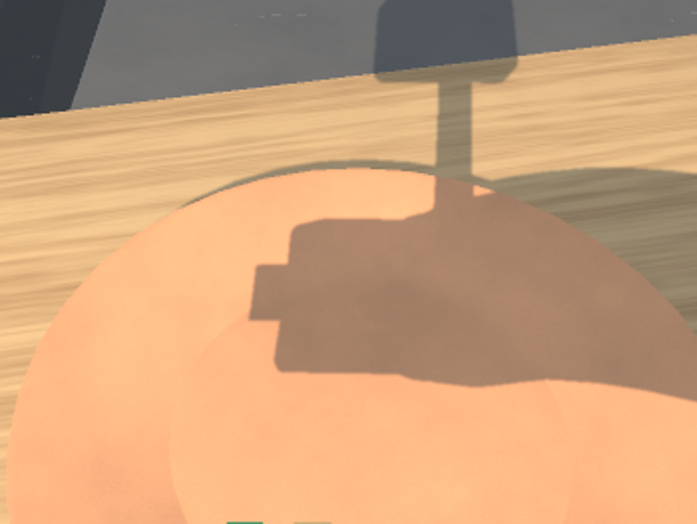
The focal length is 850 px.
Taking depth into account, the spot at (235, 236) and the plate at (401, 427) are 4 inches apart.
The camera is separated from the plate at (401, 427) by 12 inches.
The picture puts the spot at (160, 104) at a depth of 18 inches.
